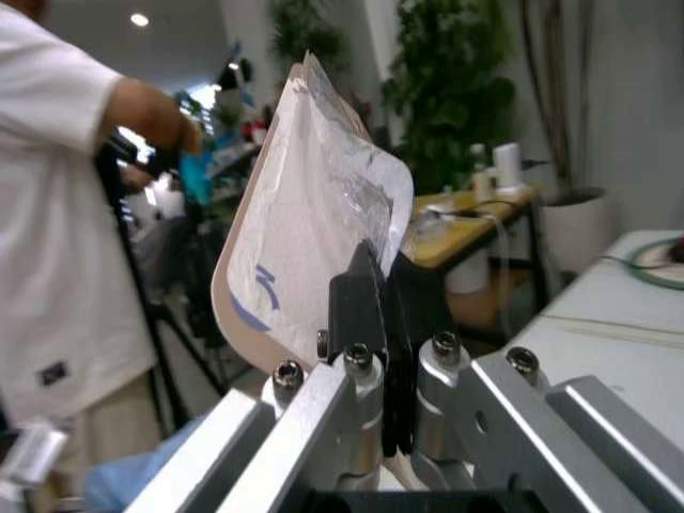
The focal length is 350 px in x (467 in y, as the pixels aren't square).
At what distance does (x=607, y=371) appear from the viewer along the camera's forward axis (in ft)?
1.54

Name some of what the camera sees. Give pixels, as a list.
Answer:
- flat white packet (322, 215)

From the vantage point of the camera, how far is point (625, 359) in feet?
1.57

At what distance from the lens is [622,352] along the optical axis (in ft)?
1.62

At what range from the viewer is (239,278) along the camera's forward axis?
0.19 metres
